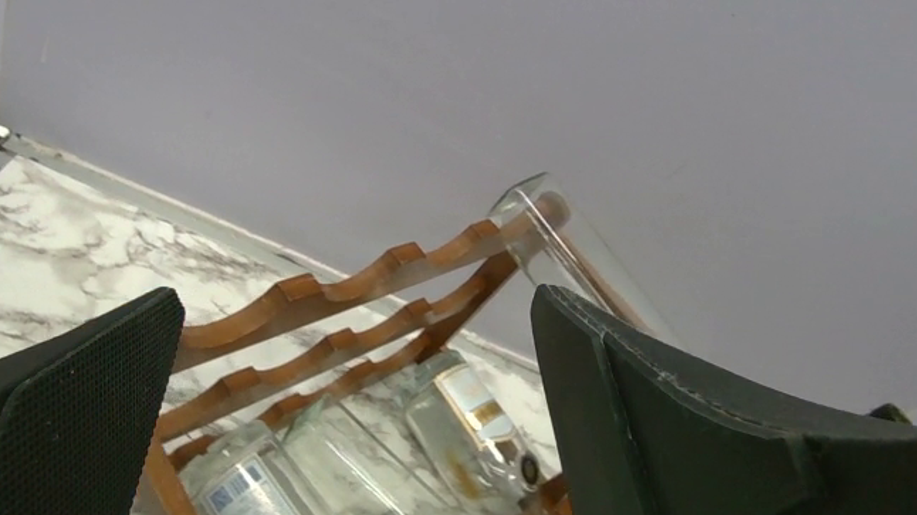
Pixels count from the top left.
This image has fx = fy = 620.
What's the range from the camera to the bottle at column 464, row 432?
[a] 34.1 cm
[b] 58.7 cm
b

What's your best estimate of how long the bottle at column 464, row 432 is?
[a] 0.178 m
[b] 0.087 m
a

